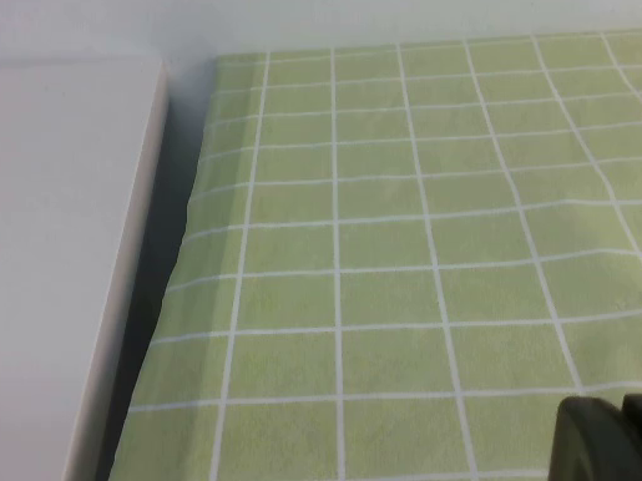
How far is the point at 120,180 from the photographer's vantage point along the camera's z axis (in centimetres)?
47.1

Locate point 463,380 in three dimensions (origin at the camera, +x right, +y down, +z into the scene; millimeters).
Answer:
(61, 61, 324)

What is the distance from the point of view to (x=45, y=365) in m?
0.350

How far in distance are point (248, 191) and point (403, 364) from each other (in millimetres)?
165

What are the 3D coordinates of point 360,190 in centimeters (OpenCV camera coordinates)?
(2.4, -3.0, 44.4)

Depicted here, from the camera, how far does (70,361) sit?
0.350 m

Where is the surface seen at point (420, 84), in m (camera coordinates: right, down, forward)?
(0.072, -0.112, 0.546)

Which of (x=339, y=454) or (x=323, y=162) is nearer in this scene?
(x=339, y=454)

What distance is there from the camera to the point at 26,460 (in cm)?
30.8

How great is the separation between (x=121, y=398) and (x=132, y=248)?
95mm

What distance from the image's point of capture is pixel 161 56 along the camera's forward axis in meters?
0.609

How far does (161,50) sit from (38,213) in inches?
8.41

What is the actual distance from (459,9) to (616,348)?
339 mm

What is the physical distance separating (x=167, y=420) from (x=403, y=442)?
9.9cm

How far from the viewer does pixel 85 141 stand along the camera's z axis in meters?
0.509

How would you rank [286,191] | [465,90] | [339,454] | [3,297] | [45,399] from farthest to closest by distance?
[465,90]
[286,191]
[3,297]
[45,399]
[339,454]

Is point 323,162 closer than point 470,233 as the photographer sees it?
No

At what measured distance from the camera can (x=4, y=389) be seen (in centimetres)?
33.9

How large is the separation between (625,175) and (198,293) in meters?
0.252

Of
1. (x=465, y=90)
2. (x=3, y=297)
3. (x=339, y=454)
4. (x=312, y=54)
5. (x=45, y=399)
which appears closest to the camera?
(x=339, y=454)

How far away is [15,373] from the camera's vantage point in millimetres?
347

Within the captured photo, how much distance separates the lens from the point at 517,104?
0.513 metres

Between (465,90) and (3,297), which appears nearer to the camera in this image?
(3,297)
